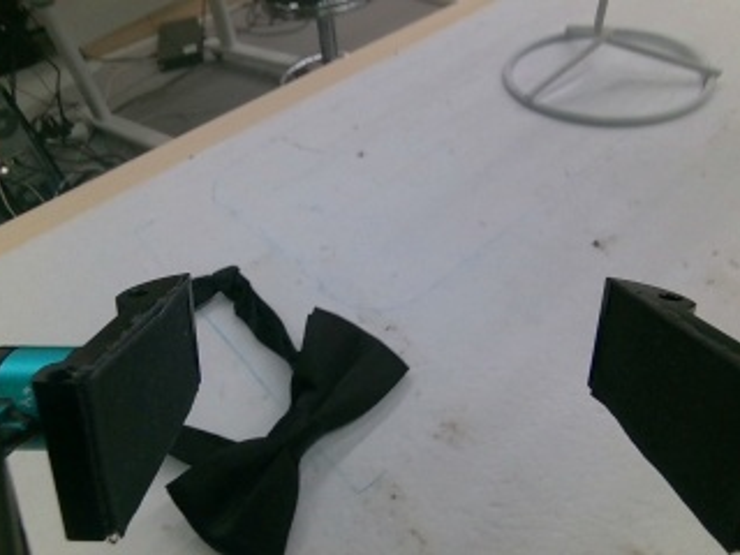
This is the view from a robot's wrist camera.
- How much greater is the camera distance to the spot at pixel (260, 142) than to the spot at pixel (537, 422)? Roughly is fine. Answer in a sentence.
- Along the depth axis, the spot at pixel (260, 142) lies beyond the spot at pixel (537, 422) by 16 cm.
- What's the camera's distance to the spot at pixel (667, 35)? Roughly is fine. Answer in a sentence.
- The camera sees the spot at pixel (667, 35) at a depth of 40 cm.
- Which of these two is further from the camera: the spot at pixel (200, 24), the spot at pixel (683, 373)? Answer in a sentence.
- Seen from the camera, of the spot at pixel (200, 24) and the spot at pixel (683, 373) the further one is the spot at pixel (200, 24).
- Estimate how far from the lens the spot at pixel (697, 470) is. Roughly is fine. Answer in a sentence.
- The depth of the spot at pixel (697, 470) is 7 cm.
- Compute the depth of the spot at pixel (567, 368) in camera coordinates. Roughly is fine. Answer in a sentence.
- The camera is separated from the spot at pixel (567, 368) by 21 cm.
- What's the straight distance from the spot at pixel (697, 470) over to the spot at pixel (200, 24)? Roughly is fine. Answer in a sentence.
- Taking depth into account, the spot at pixel (697, 470) and the spot at pixel (200, 24) are 245 cm apart.
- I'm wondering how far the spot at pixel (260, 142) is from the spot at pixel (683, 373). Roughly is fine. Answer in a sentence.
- From the spot at pixel (683, 373) to the spot at pixel (260, 142) it is 32 cm.
